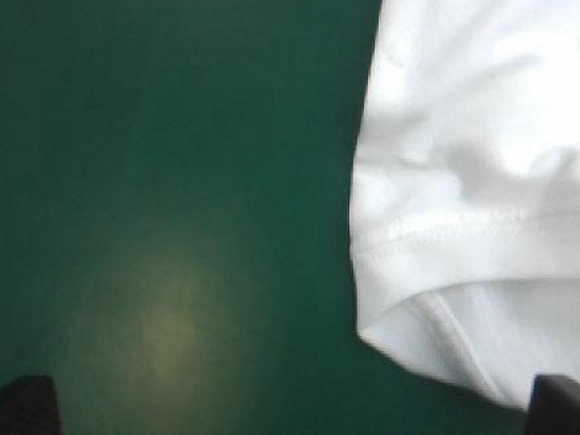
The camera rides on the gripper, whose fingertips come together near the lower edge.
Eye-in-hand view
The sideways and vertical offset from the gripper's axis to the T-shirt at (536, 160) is 78 millimeters right and 23 millimeters up.
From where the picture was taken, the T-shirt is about 213 millimeters away.
